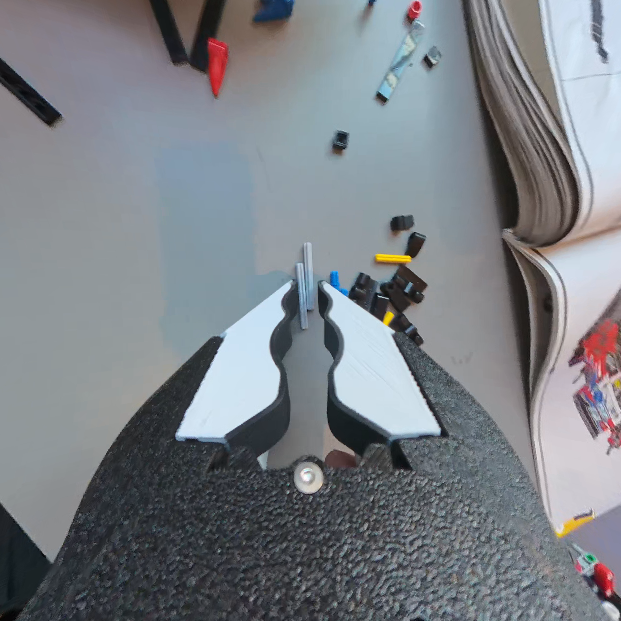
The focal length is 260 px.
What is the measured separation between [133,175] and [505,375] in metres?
0.27

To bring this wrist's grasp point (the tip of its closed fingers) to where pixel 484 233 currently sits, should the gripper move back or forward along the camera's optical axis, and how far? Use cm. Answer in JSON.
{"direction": "forward", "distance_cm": 2.7}

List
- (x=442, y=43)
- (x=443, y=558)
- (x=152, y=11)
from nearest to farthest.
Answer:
(x=443, y=558) → (x=152, y=11) → (x=442, y=43)

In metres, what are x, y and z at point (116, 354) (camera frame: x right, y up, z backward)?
(-0.105, -0.024, -0.141)

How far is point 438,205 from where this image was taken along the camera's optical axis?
6.72 inches

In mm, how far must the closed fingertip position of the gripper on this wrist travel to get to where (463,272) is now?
110

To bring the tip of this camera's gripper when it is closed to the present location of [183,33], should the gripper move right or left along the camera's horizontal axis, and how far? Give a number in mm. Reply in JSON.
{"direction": "left", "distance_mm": 63}

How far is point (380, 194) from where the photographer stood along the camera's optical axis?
0.531 feet

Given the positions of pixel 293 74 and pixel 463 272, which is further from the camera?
pixel 463 272

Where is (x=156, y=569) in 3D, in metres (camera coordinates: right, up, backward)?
(-0.024, -0.040, -0.040)

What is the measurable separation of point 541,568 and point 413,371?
0.04 metres

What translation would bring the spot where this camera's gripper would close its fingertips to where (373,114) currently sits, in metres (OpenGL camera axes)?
(0.038, 0.103, -0.003)

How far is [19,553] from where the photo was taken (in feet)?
0.68

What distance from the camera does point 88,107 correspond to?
0.13 meters

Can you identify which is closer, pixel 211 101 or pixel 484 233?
pixel 211 101

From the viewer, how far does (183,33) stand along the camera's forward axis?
131 millimetres

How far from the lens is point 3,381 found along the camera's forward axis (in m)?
0.13

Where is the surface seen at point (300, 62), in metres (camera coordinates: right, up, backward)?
(-0.005, 0.137, -0.144)

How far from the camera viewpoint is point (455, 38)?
0.525 ft

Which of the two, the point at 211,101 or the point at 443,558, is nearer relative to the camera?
the point at 443,558

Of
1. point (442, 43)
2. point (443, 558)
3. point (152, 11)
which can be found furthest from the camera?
point (442, 43)

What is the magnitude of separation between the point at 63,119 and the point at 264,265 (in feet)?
0.38

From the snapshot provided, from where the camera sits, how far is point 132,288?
0.458 ft

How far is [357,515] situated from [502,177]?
0.721 ft

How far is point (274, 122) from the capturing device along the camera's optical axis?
14.5 centimetres

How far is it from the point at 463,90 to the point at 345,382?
0.20m

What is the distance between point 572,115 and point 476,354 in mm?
144
